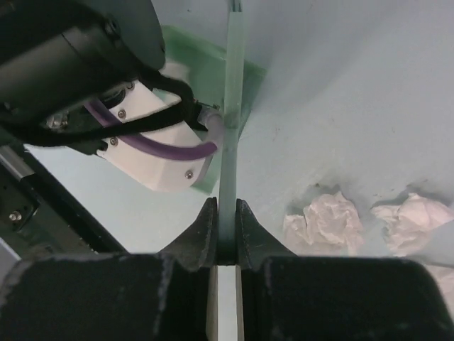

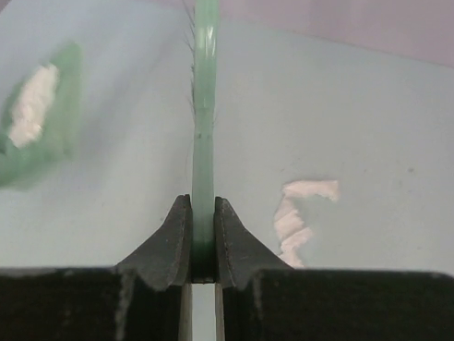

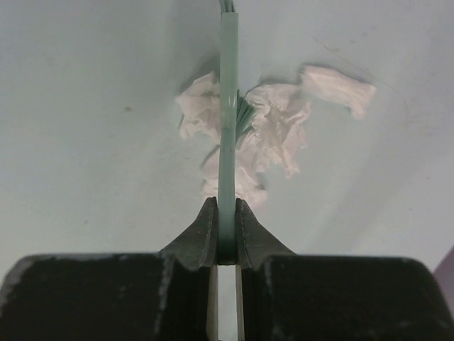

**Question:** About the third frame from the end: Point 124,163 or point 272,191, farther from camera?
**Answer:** Point 272,191

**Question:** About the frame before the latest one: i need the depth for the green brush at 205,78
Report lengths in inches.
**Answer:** 6.5 inches

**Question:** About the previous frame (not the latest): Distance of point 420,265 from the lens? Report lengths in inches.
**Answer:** 20.8 inches

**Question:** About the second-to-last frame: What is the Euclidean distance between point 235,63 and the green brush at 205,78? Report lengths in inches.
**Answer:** 22.0 inches

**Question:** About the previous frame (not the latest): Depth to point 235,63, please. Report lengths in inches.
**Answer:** 27.4 inches

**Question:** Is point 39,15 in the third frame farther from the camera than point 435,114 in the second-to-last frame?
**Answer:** No

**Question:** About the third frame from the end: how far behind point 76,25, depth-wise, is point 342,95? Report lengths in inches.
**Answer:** 6.6 inches

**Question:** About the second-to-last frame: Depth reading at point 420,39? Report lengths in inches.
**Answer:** 25.5 inches

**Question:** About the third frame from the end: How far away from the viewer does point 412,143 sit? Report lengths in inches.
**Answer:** 10.0 inches

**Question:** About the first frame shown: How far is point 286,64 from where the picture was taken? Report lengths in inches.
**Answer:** 10.3 inches

